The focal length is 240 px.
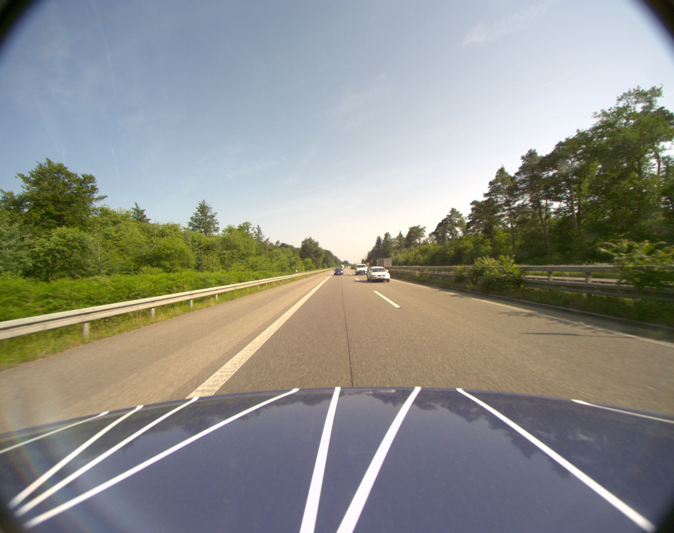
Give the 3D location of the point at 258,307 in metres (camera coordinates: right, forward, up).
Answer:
(-3.54, 10.51, -1.69)

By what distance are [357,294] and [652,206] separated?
1386 inches

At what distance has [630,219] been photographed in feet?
86.6

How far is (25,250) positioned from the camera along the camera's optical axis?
71.1 ft

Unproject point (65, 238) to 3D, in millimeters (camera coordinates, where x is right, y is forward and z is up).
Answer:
(-27366, 23732, 3107)

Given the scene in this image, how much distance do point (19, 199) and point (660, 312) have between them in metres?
52.8

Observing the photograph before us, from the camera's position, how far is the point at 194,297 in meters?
9.84

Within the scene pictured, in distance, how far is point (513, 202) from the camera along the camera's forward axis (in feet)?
142

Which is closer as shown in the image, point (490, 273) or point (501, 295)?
point (501, 295)

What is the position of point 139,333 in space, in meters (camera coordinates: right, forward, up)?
(-5.52, 6.56, -1.78)

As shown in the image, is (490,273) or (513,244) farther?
(513,244)

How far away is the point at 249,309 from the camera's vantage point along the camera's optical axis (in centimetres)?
1002

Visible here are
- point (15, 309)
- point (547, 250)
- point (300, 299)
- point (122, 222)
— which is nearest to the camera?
point (15, 309)

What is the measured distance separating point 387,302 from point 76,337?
33.2 feet

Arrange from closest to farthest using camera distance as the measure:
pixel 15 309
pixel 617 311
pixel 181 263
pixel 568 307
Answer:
pixel 15 309, pixel 617 311, pixel 568 307, pixel 181 263

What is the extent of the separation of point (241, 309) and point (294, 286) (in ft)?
35.0

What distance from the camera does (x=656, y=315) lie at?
16.8 ft

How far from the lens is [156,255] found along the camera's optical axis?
2815cm

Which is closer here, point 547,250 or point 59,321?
point 59,321

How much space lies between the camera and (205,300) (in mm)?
11372

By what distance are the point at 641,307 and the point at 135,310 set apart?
13.6 m

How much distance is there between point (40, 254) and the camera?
22096 mm

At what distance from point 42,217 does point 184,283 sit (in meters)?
36.0
